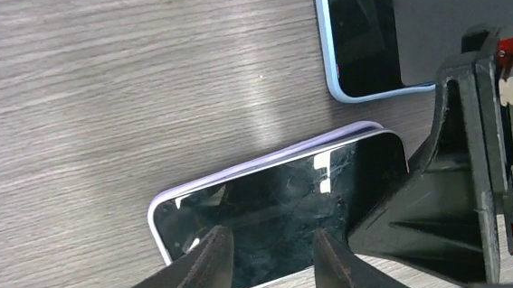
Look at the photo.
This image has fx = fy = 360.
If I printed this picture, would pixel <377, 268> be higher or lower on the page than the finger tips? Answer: lower
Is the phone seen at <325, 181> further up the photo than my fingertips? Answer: yes
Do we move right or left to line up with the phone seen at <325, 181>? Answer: right
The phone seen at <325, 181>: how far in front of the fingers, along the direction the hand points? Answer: 53 mm
